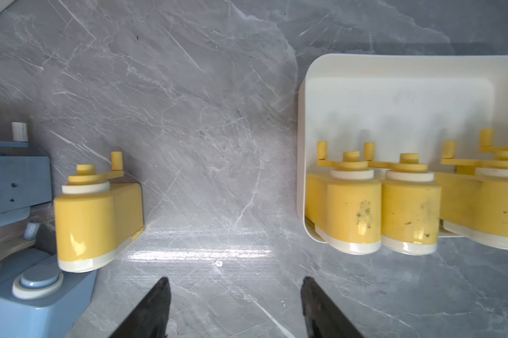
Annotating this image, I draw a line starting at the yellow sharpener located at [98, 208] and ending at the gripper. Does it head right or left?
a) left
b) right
b)

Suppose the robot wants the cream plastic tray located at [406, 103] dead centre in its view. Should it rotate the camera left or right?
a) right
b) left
a)

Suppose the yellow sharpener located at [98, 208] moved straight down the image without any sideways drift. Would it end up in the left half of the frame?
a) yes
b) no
a)

